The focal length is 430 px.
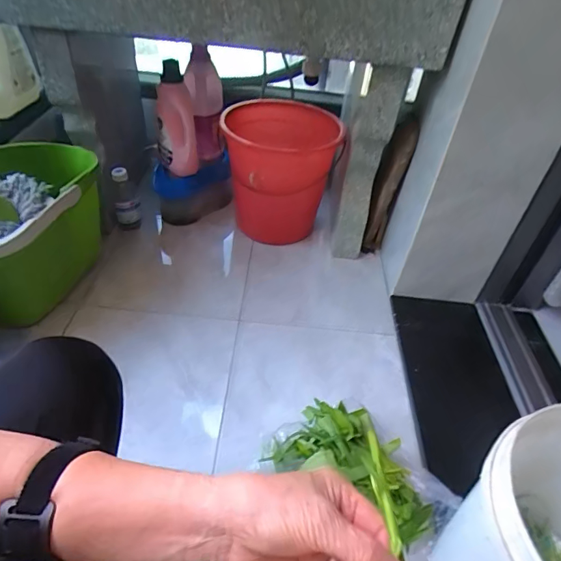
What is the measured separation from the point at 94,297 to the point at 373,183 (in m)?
0.978

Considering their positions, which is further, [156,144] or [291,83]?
[291,83]

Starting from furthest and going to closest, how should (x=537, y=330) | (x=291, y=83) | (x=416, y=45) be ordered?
(x=291, y=83) > (x=537, y=330) > (x=416, y=45)

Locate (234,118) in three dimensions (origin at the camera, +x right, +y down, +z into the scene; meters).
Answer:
(-0.142, -0.500, 1.329)

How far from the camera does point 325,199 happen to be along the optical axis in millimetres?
1359

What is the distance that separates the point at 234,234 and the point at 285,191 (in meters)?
0.302

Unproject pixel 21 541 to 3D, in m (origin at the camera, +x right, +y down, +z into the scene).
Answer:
(-0.162, 0.164, 0.269)

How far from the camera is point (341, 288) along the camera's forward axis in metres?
1.156

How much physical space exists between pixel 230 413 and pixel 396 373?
1.274 feet

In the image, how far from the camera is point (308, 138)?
4.066ft

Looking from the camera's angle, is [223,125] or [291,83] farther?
[291,83]

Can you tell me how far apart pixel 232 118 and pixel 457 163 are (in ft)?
2.258

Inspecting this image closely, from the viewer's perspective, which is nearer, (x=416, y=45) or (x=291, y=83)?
(x=416, y=45)

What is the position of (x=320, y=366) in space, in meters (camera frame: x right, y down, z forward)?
(0.090, 0.194, 0.969)

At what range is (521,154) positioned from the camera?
0.909 meters

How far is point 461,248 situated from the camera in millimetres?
1060

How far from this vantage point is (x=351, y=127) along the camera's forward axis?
119.8 centimetres

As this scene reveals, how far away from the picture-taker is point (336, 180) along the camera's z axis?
4.202 feet

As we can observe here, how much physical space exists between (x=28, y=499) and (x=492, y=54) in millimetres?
918

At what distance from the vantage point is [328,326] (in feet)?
3.496

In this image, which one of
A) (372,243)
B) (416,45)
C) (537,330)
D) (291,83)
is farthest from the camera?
(291,83)

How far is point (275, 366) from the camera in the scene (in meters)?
0.979

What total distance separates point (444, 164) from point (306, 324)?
48.2 centimetres
